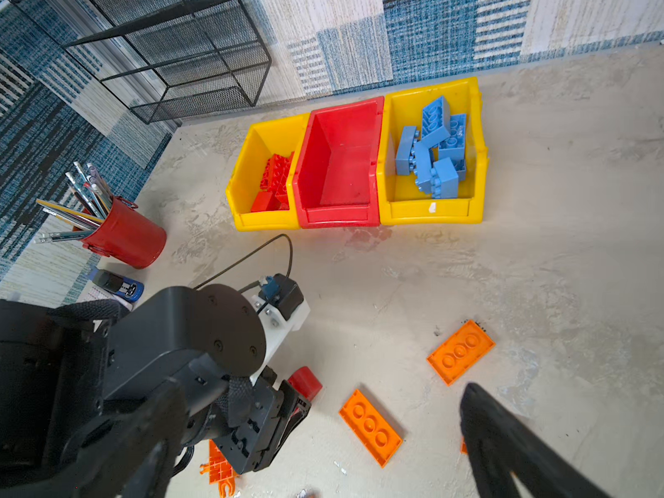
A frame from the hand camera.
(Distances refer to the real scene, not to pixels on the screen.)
The direct distance between pixel (460, 231) and pixel (373, 356) works out to 18.8cm.
In this image, the depth of pixel (352, 118) is roughly 44.9cm.
Pixel (385, 281) appears at a camera distance of 37.7cm.
